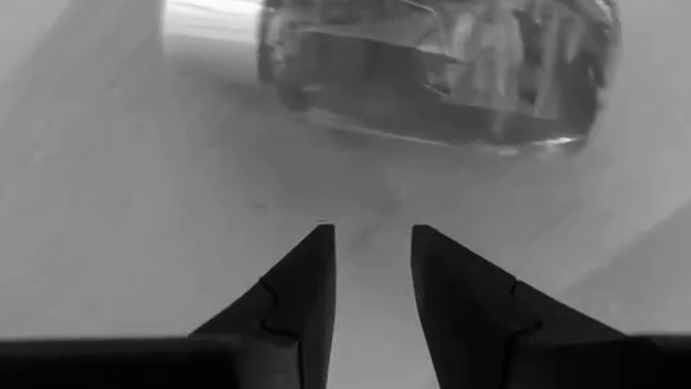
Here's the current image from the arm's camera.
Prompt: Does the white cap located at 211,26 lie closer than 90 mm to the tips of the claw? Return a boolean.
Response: true

